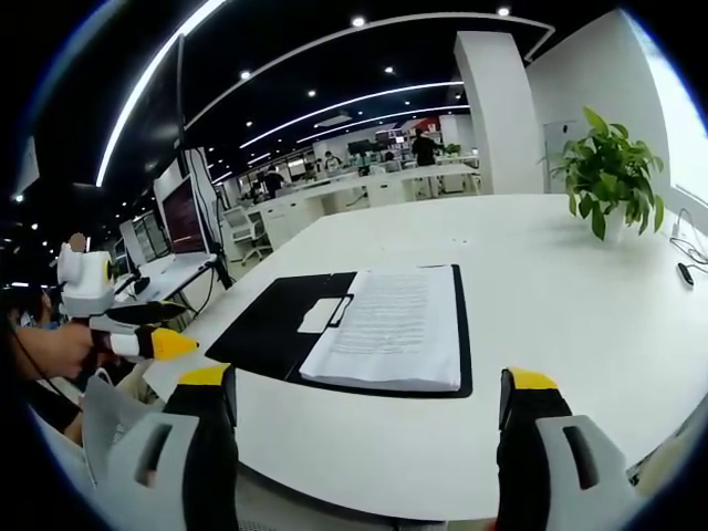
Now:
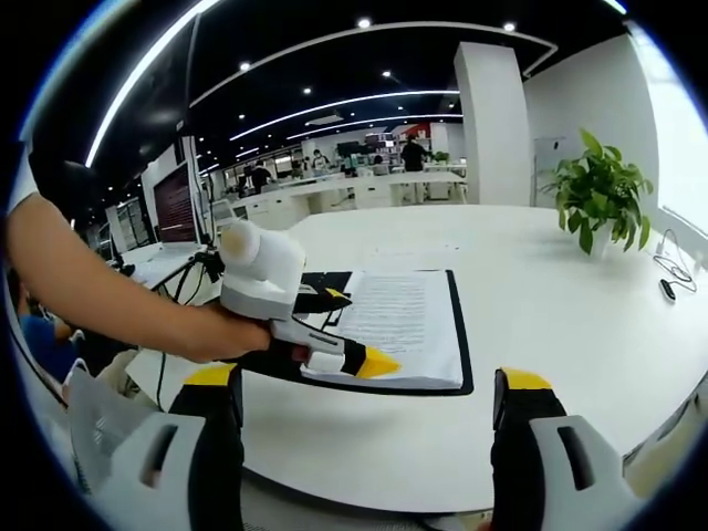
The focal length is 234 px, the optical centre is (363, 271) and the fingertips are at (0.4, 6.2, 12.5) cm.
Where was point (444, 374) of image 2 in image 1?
[440, 376]
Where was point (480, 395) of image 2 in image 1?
[479, 397]
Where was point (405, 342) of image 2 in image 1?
[403, 342]
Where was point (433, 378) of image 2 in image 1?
[428, 381]
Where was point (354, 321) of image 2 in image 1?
[355, 322]
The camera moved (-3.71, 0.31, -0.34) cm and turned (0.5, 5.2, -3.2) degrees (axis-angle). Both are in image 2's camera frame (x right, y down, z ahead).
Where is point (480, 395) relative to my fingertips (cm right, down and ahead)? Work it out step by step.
In image 1: (479, 397)
Lens distortion: too large to triangulate
Estimated depth ≈ 22.6 cm
Right of the camera ≈ 14.0 cm
Down from the camera ≈ 14.8 cm
From the fingertips = (right, down, depth) - fingertips = (14.0, 14.8, 22.6) - (0.4, 6.2, 12.5) = (13.6, 8.6, 10.1) cm
Between the fingers? no
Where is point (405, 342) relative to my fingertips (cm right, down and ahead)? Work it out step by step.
In image 1: (403, 342)
Lens distortion: small
With the camera's turn undone = (403, 342) rotated by (-0.5, -5.2, 3.2) degrees = (377, 345)
Shift in x = 377 - 405 = -28 px
Pixels from centre = 377 - 363 = 14 px
Depth = (focal length × move right - pixels from centre × move ahead) / shift = (234 × (-3.71) - 14 × (-0.34)) / (-28) = (-868.14 - (-4.76)) / (-28) = -863.38 / (-28) = 30.8 cm
Right of the camera ≈ 5.8 cm
Down from the camera ≈ 9.7 cm
From the fingertips = (right, down, depth) - fingertips = (5.8, 9.7, 30.8) - (0.4, 6.2, 12.5) = (5.4, 3.5, 18.3) cm
Between the fingers? no
